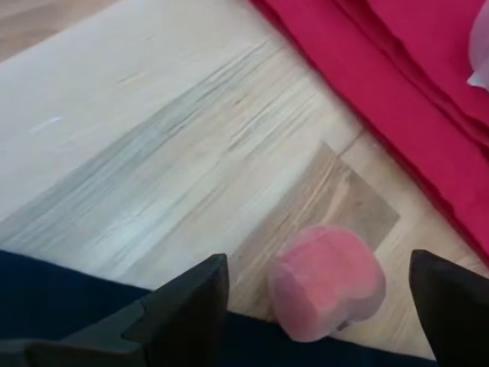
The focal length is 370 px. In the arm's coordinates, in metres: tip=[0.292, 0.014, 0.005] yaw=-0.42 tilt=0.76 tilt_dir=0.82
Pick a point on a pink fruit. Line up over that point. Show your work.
Pink fruit: at (327, 281)
Spot straight below the gripper: (317, 268)
Offset right in the picture: about 0.001 m
Offset up in the picture: about -0.005 m
Picture right, in the arm's axes = (cos(yaw), sin(yaw)) = (cos(-0.42), sin(-0.42)) = (0.913, -0.408)
Picture up, in the arm's axes = (-sin(yaw), cos(yaw)) = (0.408, 0.913)
Move = offset right * picture right + offset up * picture up = 0.001 * (0.913, -0.408) + (-0.005) * (0.408, 0.913) = (-0.001, -0.005) m
Goal = tip + move = (0.292, 0.014) + (-0.001, -0.005) = (0.291, 0.009) m
Length of the move = sqrt((-0.001)^2 + (-0.005)^2) = 0.005 m
Lined up before the move (within 0.02 m)? 0.005 < 0.02, so yes
